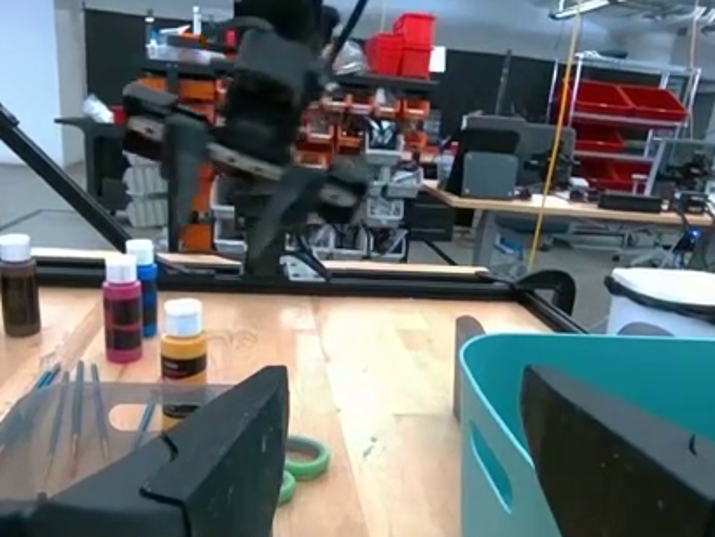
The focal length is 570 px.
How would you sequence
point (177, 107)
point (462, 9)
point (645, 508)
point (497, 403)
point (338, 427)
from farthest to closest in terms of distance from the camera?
point (462, 9), point (338, 427), point (177, 107), point (497, 403), point (645, 508)

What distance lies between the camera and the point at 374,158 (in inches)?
91.50

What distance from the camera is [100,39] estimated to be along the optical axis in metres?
4.685

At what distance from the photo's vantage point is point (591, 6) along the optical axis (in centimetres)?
519.0

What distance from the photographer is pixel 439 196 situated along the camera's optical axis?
95.60 inches

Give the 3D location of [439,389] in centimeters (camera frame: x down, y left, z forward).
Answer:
(11.5, -7.8, 53.3)

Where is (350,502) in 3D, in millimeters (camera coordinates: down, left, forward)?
(154, 5, 363)

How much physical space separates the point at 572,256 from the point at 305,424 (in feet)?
15.920

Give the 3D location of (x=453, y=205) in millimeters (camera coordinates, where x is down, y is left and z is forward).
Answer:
(-256, -395, 2338)

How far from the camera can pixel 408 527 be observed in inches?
13.54

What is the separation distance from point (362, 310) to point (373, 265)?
0.177 meters

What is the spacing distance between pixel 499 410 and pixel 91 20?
533.6cm

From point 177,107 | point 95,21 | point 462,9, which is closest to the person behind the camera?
point 177,107

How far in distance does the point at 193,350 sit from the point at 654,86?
5.901 meters

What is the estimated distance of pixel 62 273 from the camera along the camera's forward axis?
70.5 centimetres

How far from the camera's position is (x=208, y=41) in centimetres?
264.9

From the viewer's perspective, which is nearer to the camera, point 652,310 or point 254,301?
point 254,301

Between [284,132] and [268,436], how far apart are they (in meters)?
0.347

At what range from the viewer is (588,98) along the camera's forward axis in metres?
5.060

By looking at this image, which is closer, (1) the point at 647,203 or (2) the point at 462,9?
(1) the point at 647,203

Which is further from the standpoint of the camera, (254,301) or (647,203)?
(647,203)

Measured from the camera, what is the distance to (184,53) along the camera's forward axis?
253.0 centimetres

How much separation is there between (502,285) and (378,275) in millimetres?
179
